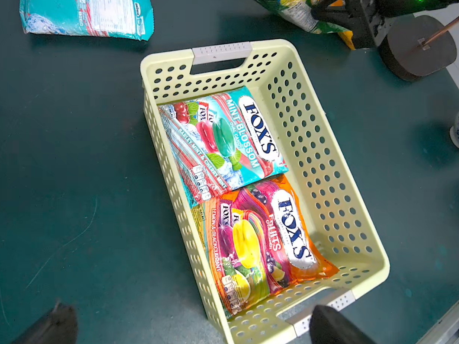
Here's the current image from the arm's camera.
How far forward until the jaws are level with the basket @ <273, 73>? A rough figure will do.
32 cm
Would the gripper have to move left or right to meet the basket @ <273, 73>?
right
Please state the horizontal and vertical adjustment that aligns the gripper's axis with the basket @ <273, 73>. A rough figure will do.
12 cm to the right / 5 cm up
